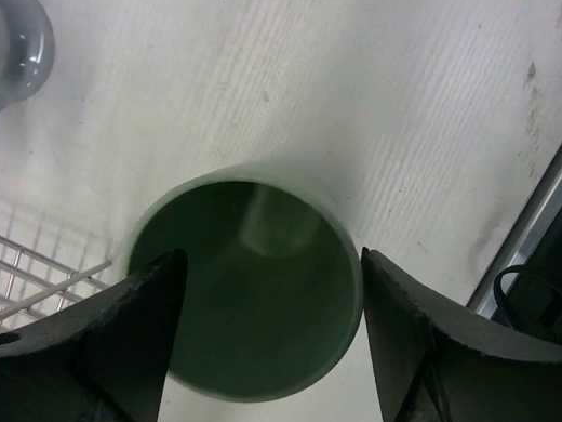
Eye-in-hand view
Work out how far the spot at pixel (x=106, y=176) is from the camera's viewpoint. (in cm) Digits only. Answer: 23.7
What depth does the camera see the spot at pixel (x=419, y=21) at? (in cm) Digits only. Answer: 20.0
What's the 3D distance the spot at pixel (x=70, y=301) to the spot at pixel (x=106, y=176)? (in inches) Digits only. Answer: 3.2
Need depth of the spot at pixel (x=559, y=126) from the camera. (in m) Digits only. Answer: 0.205
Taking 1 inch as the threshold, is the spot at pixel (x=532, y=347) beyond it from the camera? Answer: yes
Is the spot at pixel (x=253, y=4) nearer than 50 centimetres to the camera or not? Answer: yes
